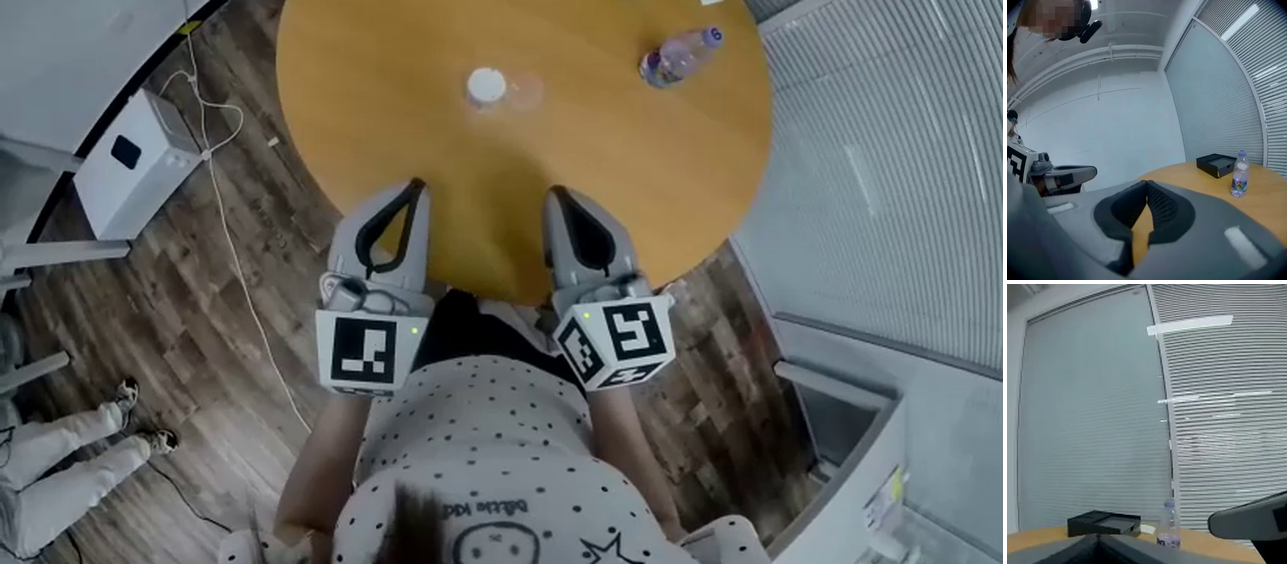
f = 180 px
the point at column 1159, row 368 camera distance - 114 cm
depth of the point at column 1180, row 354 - 114 cm
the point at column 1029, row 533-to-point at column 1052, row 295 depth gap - 79 cm
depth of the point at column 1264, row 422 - 101 cm
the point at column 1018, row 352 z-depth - 130 cm
